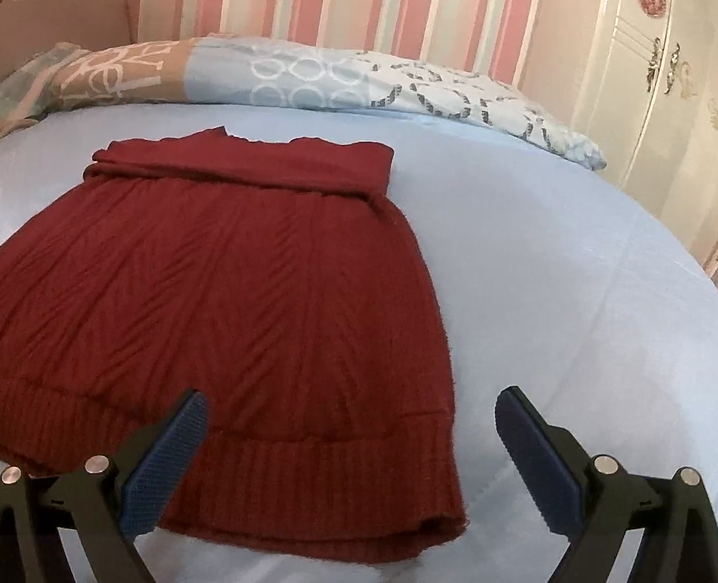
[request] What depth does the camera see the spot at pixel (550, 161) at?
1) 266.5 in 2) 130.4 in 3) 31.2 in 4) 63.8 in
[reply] 3
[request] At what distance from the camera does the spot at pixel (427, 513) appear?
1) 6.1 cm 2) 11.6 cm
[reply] 2
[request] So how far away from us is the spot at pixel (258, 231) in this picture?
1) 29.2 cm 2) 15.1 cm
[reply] 1
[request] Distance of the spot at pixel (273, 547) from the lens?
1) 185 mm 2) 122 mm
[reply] 2
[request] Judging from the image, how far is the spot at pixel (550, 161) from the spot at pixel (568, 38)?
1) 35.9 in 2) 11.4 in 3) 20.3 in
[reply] 1
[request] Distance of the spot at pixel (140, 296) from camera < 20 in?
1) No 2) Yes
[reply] 2
